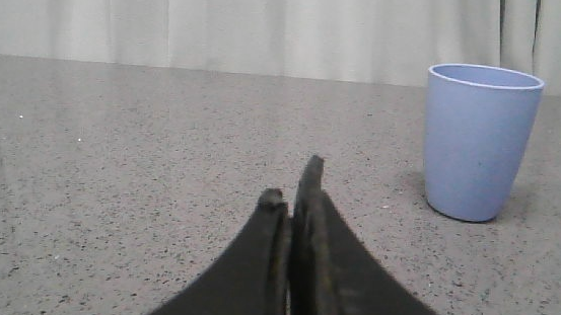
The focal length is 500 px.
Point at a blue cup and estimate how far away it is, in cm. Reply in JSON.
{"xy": [483, 106], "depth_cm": 33.2}
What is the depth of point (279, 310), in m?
0.076
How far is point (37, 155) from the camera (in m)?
0.433
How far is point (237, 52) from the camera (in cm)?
78.3
